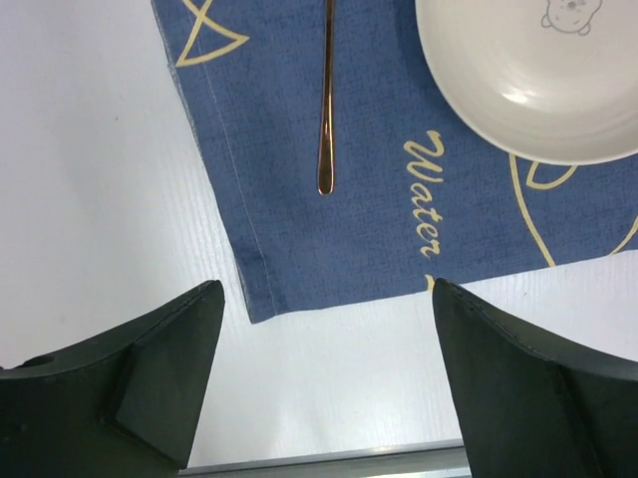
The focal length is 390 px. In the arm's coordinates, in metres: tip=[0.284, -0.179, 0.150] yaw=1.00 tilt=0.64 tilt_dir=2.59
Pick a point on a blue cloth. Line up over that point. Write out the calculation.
Blue cloth: pixel (429, 203)
Spot straight below the gripper: (331, 224)
Gap right in the picture ≈ 0.067 m
Gap up in the picture ≈ 0.014 m
Picture right, in the arm's axes = (cos(yaw), sin(yaw)) = (cos(1.00), sin(1.00)) = (0.540, 0.841)
Picture up, in the arm's axes = (-sin(yaw), cos(yaw)) = (-0.841, 0.540)
Move = gap right · picture right + gap up · picture up = 0.067 · (0.540, 0.841) + 0.014 · (-0.841, 0.540) = (0.024, 0.064) m
New position = tip + move = (0.284, -0.179) + (0.024, 0.064) = (0.308, -0.115) m
Distance to move = √(0.024² + 0.064²) = 0.068 m
Lined up to begin with (within 0.02 m)? 0.068 ≥ 0.02, so no
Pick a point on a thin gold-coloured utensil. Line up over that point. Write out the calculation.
Thin gold-coloured utensil: pixel (326, 139)
Spot straight below the gripper: (331, 224)
Gap right in the picture ≈ -0.003 m
Gap up in the picture ≈ 0.058 m
Picture right, in the arm's axes = (cos(yaw), sin(yaw)) = (cos(1.00), sin(1.00)) = (0.540, 0.841)
Picture up, in the arm's axes = (-sin(yaw), cos(yaw)) = (-0.841, 0.540)
Move = gap right · picture right + gap up · picture up = -0.003 · (0.540, 0.841) + 0.058 · (-0.841, 0.540) = (-0.050, 0.029) m
New position = tip + move = (0.284, -0.179) + (-0.050, 0.029) = (0.234, -0.150) m
Distance to move = √((-0.050)² + 0.029²) = 0.058 m
Lined up to begin with (within 0.02 m)? 0.058 ≥ 0.02, so no
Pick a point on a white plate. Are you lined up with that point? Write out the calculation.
White plate: pixel (539, 74)
Spot straight below the gripper: (331, 224)
Gap right in the picture ≈ 0.131 m
Gap up in the picture ≈ 0.096 m
Picture right, in the arm's axes = (cos(yaw), sin(yaw)) = (cos(1.00), sin(1.00)) = (0.540, 0.841)
Picture up, in the arm's axes = (-sin(yaw), cos(yaw)) = (-0.841, 0.540)
Move = gap right · picture right + gap up · picture up = 0.131 · (0.540, 0.841) + 0.096 · (-0.841, 0.540) = (-0.010, 0.162) m
New position = tip + move = (0.284, -0.179) + (-0.010, 0.162) = (0.274, -0.017) m
Distance to move = √((-0.010)² + 0.162²) = 0.162 m
Lined up (within 0.02 m)? 0.162 ≥ 0.02, so no
